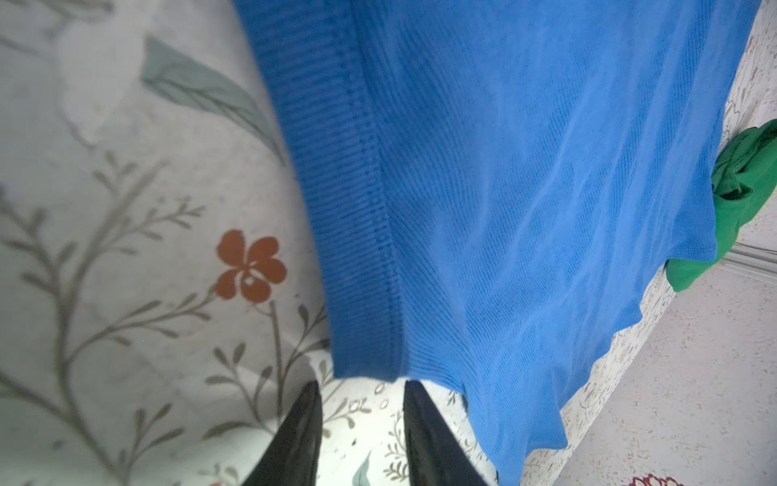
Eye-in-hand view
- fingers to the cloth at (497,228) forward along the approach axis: 3.9 cm
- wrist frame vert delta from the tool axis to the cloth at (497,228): 4.2 cm up
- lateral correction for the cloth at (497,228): right
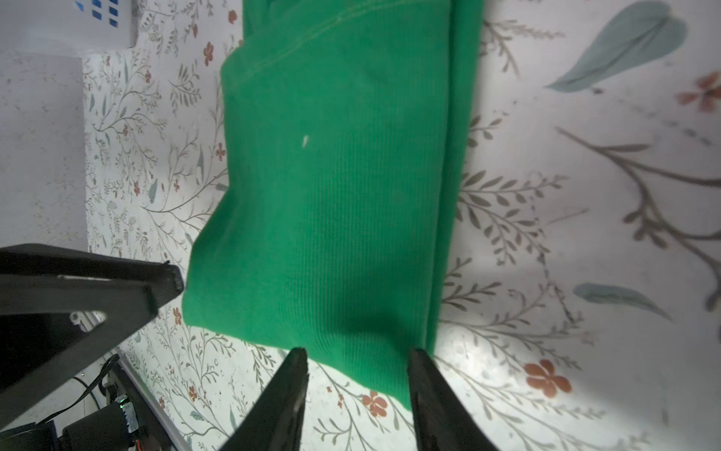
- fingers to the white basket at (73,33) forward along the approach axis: 24.2 cm
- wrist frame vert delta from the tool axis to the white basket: 13.0 cm up
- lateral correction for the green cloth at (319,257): left
